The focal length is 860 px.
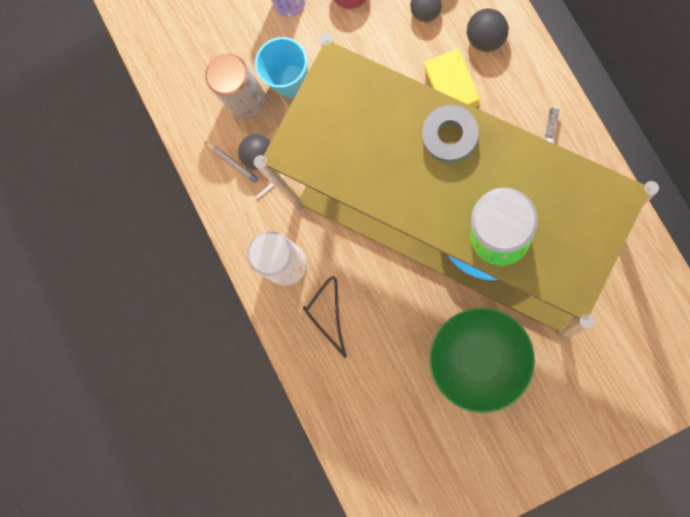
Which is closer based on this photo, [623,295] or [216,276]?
[623,295]

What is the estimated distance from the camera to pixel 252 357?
2.120 m

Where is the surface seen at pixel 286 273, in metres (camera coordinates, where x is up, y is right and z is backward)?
(-0.022, -0.085, -1.271)

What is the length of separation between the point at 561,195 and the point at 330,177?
292 mm

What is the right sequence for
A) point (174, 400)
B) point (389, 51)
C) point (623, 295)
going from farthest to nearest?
1. point (174, 400)
2. point (389, 51)
3. point (623, 295)

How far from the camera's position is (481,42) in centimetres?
132.7

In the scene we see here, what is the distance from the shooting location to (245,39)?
1436mm

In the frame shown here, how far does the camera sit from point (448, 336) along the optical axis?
1292 mm

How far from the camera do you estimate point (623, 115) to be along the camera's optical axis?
6.825 feet

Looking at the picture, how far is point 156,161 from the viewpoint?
7.320 ft

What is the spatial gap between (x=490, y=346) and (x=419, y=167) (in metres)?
0.348

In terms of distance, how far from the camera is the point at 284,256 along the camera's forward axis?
1.245 m

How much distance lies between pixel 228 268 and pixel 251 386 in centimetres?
78.7

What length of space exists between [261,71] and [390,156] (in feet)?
1.154

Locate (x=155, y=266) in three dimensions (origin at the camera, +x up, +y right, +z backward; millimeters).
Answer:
(-19, -474, -2190)

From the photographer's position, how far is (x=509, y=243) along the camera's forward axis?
37.51 inches

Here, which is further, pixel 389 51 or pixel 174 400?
pixel 174 400

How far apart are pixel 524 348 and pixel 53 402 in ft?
4.449

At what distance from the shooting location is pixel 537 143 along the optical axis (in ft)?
3.531

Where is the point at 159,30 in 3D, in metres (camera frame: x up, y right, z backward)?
(0.382, -0.309, -1.460)

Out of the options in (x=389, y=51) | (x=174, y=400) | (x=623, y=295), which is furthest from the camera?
(x=174, y=400)

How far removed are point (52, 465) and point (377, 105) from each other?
146.3 centimetres
